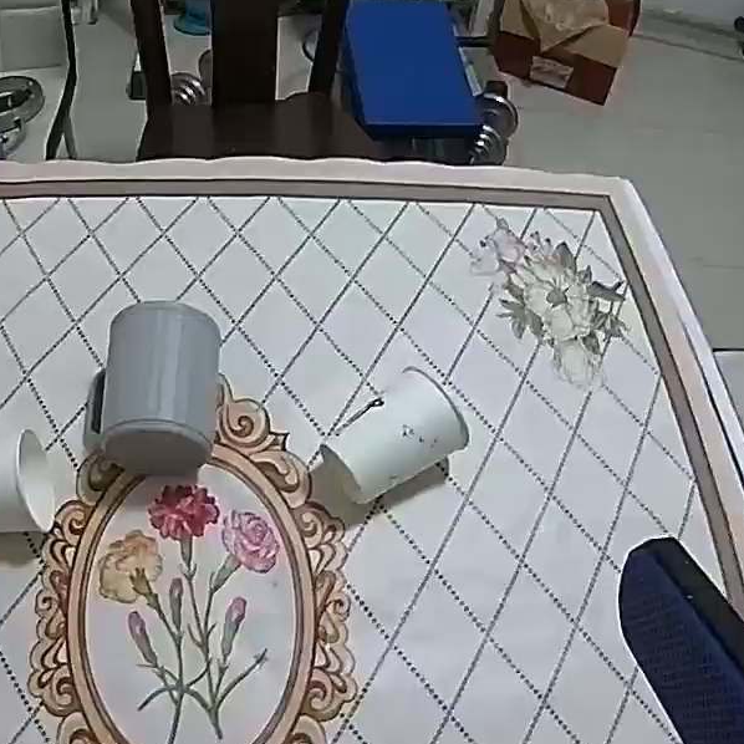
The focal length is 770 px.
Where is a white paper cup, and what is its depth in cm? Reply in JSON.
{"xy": [418, 424], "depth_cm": 53.0}
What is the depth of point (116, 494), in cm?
54.9
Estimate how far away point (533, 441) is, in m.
0.60
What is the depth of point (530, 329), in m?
0.67
